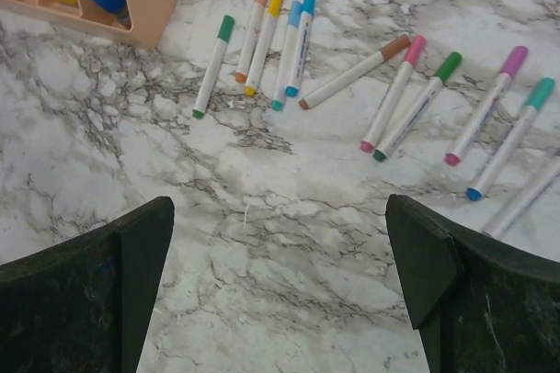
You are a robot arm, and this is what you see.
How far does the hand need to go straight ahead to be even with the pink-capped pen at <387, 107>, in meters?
The pink-capped pen at <387, 107>: 0.166 m.

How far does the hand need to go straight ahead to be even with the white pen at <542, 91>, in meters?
The white pen at <542, 91>: 0.152 m.

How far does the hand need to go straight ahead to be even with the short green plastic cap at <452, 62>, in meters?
The short green plastic cap at <452, 62>: 0.194 m.

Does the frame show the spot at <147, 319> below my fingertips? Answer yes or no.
Yes.

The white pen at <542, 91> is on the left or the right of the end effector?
Hmm, right.

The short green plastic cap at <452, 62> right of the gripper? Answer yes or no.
Yes

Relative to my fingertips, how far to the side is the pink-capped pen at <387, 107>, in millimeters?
It comes to 94 mm to the right.

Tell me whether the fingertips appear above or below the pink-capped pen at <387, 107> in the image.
In the image, the fingertips are below the pink-capped pen at <387, 107>.

